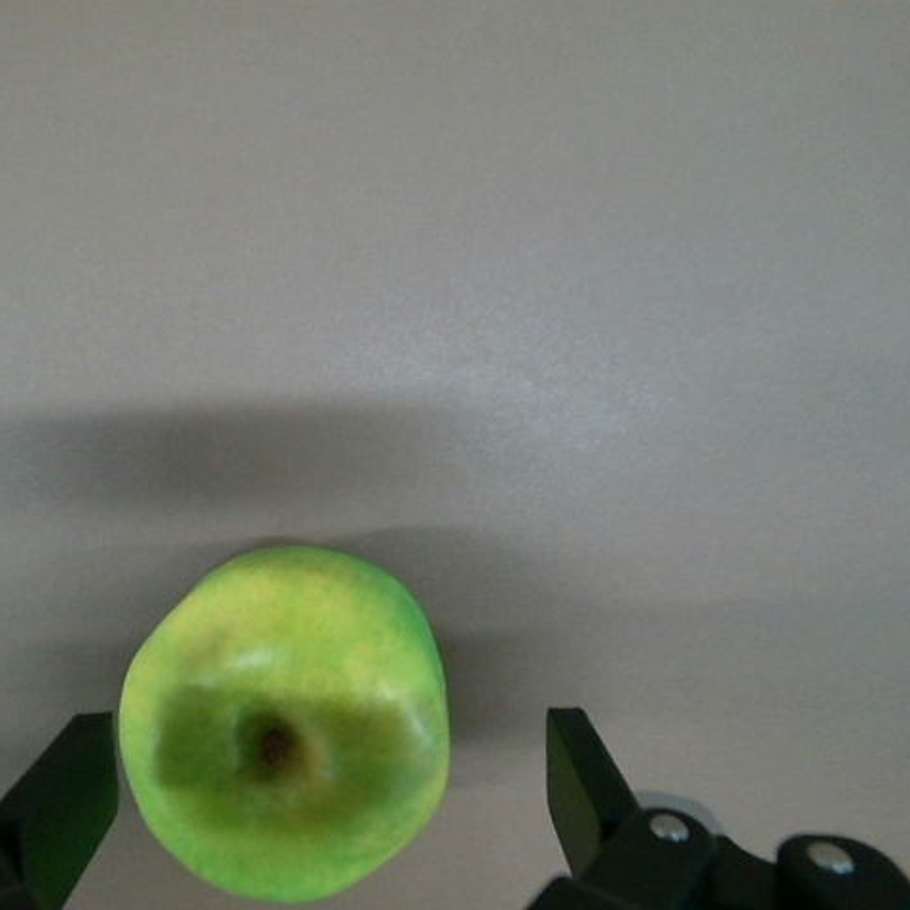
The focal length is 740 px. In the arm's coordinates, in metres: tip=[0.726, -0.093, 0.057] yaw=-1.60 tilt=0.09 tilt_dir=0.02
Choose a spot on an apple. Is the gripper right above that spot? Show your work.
Apple: at (285, 664)
Spot straight below the gripper: (331, 724)
Offset right in the picture ≈ -0.009 m
Offset up in the picture ≈ 0.014 m
Picture right, in the arm's axes = (cos(yaw), sin(yaw)) = (cos(-1.60), sin(-1.60)) = (-0.029, -1.000)
Picture up, in the arm's axes = (-sin(yaw), cos(yaw)) = (1.000, -0.029)
Move = offset right × picture right + offset up × picture up = -0.009 × (-0.029, -1.000) + 0.014 × (1.000, -0.029) = (0.014, 0.009) m
New position = tip + move = (0.726, -0.093) + (0.014, 0.009) = (0.740, -0.084) m
Distance to move = √(0.014² + 0.009²) = 0.017 m
Lined up (within 0.02 m)? 0.017 < 0.02, so yes
